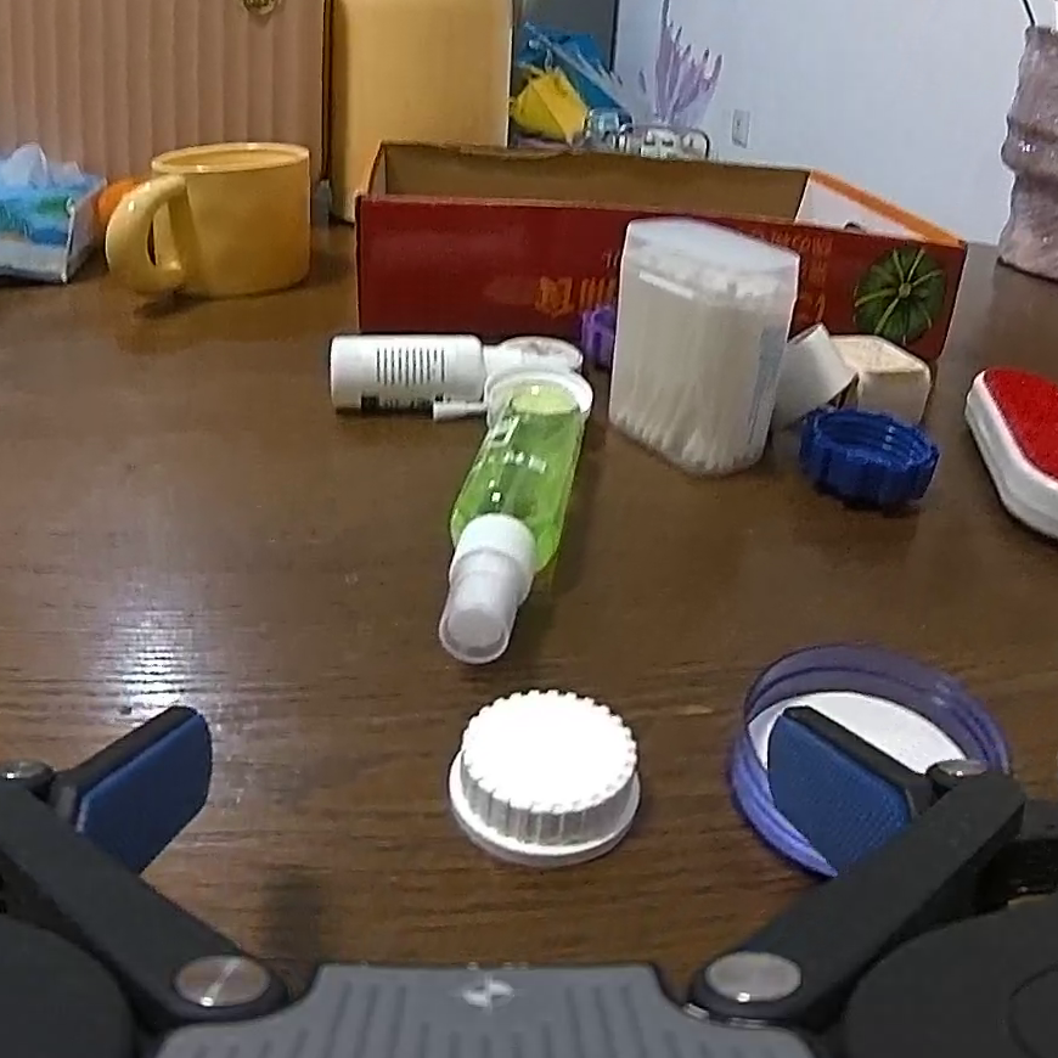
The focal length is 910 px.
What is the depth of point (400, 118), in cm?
61.6
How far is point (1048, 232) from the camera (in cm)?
70.8
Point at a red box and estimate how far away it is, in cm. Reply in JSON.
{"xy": [491, 243], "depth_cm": 41.7}
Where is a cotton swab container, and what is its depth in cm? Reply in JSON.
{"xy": [708, 298], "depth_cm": 29.9}
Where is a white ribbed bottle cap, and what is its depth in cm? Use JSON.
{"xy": [545, 765], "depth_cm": 18.0}
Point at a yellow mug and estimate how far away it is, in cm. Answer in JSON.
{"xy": [221, 221], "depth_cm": 46.9}
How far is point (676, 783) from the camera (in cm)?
19.8
